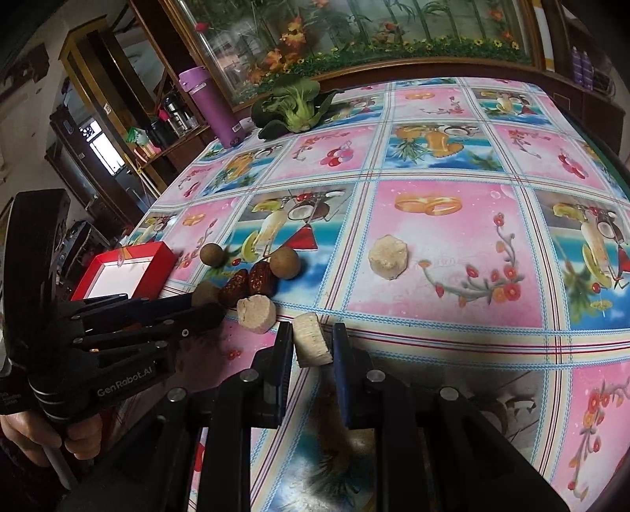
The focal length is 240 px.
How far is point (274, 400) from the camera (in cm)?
6.9
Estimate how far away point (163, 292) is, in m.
0.23
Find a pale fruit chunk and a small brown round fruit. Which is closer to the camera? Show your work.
Pale fruit chunk: pixel (388, 255), depth ≈ 13.9 cm
Small brown round fruit: pixel (285, 264), depth ≈ 16.1 cm
Depths: 13.9 < 16.1
Closer: pale fruit chunk
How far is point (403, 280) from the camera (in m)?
0.14
